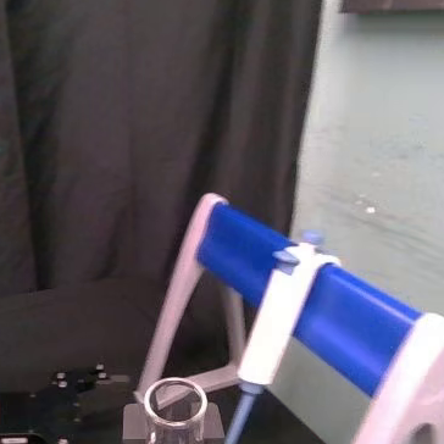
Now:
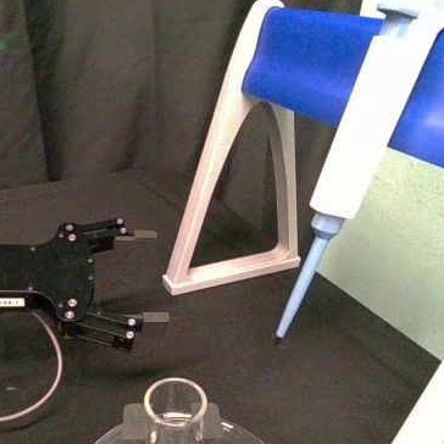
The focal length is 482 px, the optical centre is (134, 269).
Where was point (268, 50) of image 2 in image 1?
[213, 237]
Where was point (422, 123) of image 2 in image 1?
[310, 326]
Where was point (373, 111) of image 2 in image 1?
[277, 317]
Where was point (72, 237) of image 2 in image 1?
[63, 383]
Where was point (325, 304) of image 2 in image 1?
[269, 421]
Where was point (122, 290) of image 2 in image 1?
[101, 405]
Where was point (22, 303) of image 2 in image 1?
[24, 441]
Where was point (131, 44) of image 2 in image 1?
[112, 179]
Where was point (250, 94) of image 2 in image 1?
[202, 263]
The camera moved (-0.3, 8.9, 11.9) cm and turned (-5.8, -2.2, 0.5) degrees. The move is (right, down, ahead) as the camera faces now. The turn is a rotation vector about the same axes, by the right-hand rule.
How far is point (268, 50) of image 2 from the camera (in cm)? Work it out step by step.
In image 1: (213, 237)
Lens distortion: small
With the camera's turn undone = (213, 237) rotated by (5.8, 2.2, -0.5) degrees = (233, 186)
Shift in y = 186 − 50 = 136 px
Pixels from centre = 186 − 269 = -83 px
Depth = (focal length × move down − pixels from centre × move ahead) ÷ shift = (482 × 8.9 − (-83) × 11.9) ÷ 136 = (4289.8 − (-987.7)) ÷ 136 = 5277.5 ÷ 136 = 38.8 cm
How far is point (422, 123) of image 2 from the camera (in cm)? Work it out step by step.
In image 1: (310, 326)
Lens distortion: small
With the camera's turn undone = (310, 326) rotated by (5.8, 2.2, -0.5) degrees = (330, 276)
Shift in y = 276 − 123 = 153 px
Pixels from centre = 276 − 269 = 7 px
Depth = (focal length × move down − pixels from centre × move ahead) ÷ shift = (482 × 8.9 − 7 × 11.9) ÷ 153 = (4289.8 − 83.3) ÷ 153 = 4206.5 ÷ 153 = 27.5 cm
